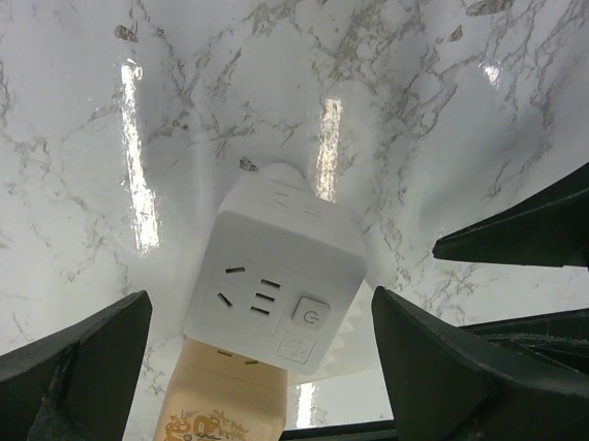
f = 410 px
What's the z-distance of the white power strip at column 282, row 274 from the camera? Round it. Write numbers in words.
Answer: Fifteen centimetres.
